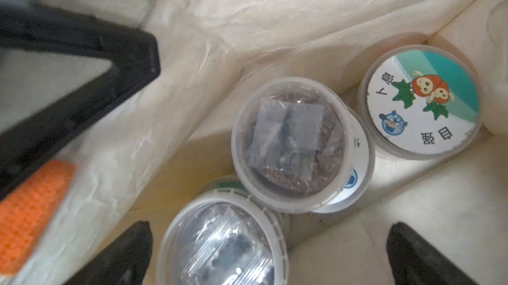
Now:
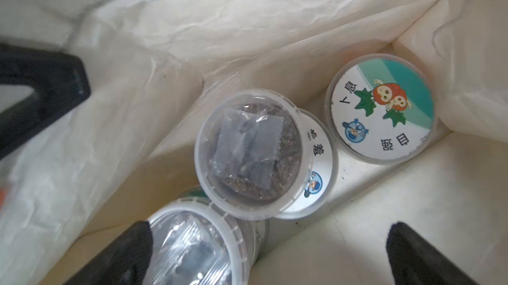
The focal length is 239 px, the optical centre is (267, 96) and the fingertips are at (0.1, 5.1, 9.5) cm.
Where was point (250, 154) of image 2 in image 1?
[288, 144]
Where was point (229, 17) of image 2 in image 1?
out of view
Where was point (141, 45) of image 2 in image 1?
[199, 26]
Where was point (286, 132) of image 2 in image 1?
[326, 121]
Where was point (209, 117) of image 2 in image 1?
[245, 106]
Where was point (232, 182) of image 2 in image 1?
[270, 174]
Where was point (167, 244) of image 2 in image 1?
[203, 235]
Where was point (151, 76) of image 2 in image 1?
[204, 59]
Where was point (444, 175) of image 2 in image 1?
[484, 178]
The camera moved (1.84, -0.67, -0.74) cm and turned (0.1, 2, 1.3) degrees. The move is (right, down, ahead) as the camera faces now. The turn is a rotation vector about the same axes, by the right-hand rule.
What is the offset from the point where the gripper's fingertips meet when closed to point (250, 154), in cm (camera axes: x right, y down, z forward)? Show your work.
In image 1: (288, 144)
Lens distortion: small
With the camera's turn undone = (288, 144) rotated by (-0.1, -2, -1.3) degrees = (281, 144)
Parallax in x = 281 - 250 = 31 px
Pixels from centre = 281 - 267 = 14 px
Depth = (focal length * move right - pixels from centre * move ahead) / parallax = (239 * 1.84 - 14 * (-0.74)) / 31 = (439.76 - (-10.36)) / 31 = 450.12 / 31 = 14.5 cm
Right of the camera: about -1.0 cm
Down from the camera: about 3.3 cm
Offset = (right, down, depth) - fingertips = (-1.0, 3.3, 14.5) - (0.1, 5.1, 9.5) = (-1.1, -1.8, 5.0) cm
Is that point where the fingertips would close? no
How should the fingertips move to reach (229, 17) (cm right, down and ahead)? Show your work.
In image 1: out of view, so can't triangulate
Depth by eye: about 10.2 cm
Right of the camera: about -1.6 cm
Down from the camera: about -3.1 cm
Offset = (right, down, depth) - fingertips = (-1.6, -3.1, 10.2) - (0.1, 5.1, 9.5) = (-1.7, -8.2, 0.7) cm
Is that point where the fingertips would close? no
